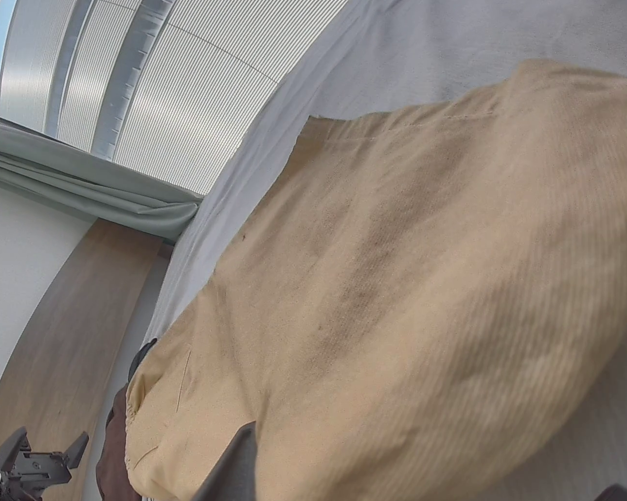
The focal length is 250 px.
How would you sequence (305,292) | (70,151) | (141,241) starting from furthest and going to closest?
1. (141,241)
2. (70,151)
3. (305,292)

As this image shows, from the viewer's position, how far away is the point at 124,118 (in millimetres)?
890

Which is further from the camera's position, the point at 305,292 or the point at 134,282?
the point at 134,282

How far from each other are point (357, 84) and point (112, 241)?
130.5 cm

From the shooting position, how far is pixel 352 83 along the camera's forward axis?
9.83 inches

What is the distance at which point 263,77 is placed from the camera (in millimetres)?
969

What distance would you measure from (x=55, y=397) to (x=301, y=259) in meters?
0.994

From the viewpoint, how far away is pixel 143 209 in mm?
1045

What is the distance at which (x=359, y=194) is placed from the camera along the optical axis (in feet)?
0.536

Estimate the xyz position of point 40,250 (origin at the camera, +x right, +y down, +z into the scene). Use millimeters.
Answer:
(-1246, -58, 752)

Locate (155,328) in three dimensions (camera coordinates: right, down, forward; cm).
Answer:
(-45.4, 21.7, 61.2)

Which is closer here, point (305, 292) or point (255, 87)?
point (305, 292)

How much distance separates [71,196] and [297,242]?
1365mm

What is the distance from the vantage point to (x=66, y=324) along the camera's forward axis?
0.644 meters

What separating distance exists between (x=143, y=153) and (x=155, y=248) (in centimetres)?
49.0

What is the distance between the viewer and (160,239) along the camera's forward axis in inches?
48.48

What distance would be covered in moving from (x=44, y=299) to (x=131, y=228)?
604 millimetres

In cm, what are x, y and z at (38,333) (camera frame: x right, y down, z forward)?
(-99.5, 26.4, 54.3)

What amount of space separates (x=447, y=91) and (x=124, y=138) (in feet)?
4.311

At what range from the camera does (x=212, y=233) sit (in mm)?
492

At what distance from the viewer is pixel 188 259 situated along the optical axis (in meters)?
0.615

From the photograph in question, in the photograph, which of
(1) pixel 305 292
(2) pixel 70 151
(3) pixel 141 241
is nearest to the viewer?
(1) pixel 305 292
